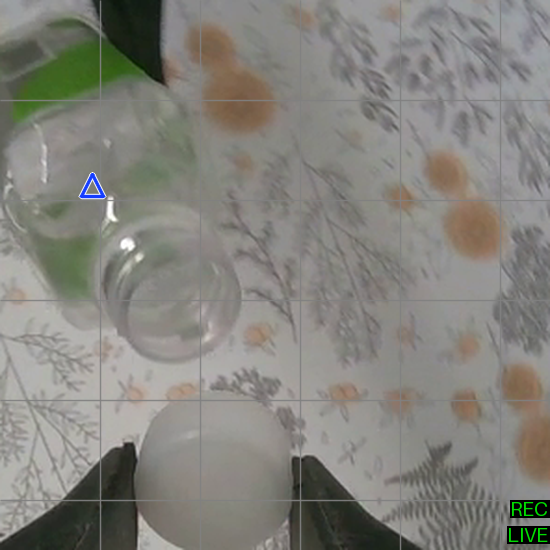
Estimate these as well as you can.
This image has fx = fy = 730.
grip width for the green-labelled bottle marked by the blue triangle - 5 cm
